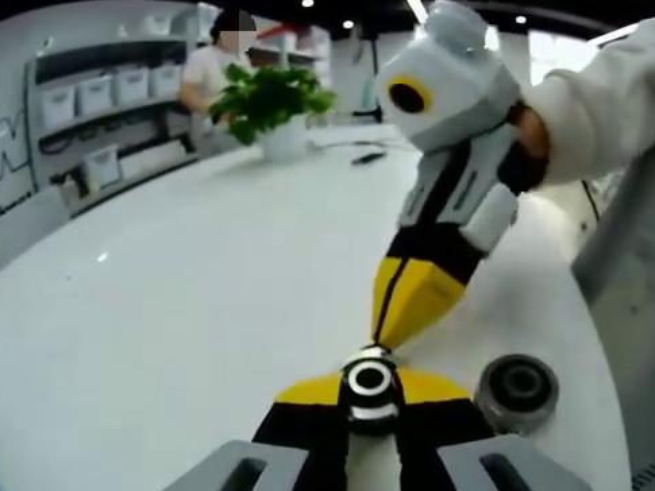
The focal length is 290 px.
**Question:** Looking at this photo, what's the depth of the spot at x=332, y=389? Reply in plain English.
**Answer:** Seen from the camera, the spot at x=332, y=389 lies at a depth of 3.9 in.

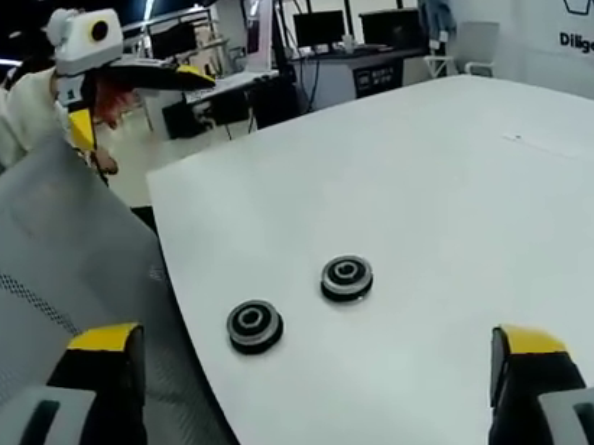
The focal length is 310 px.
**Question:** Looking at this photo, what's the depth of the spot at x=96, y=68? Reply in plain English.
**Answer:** Seen from the camera, the spot at x=96, y=68 lies at a depth of 9.8 in.

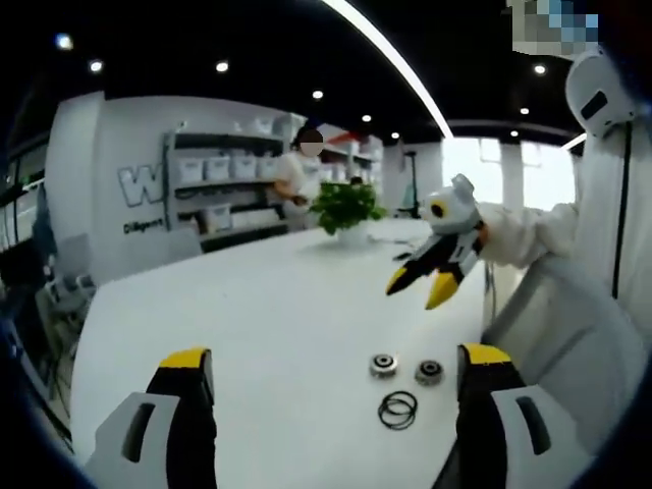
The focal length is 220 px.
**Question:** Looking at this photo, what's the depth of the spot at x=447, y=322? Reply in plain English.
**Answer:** Seen from the camera, the spot at x=447, y=322 lies at a depth of 15.0 in.

